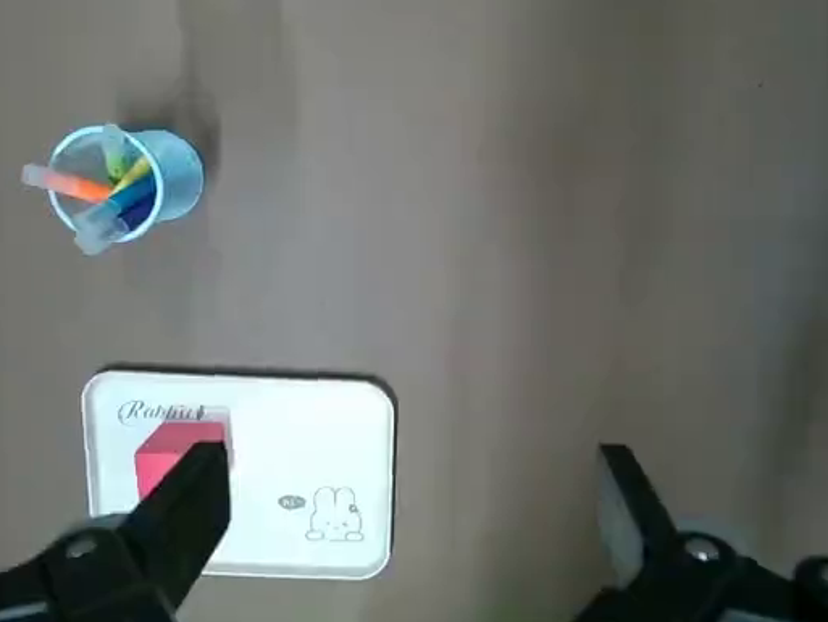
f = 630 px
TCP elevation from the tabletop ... 44.0 centimetres
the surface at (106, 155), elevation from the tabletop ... 7.5 centimetres
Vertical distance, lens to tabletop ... 58.4 centimetres
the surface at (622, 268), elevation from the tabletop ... 0.0 centimetres
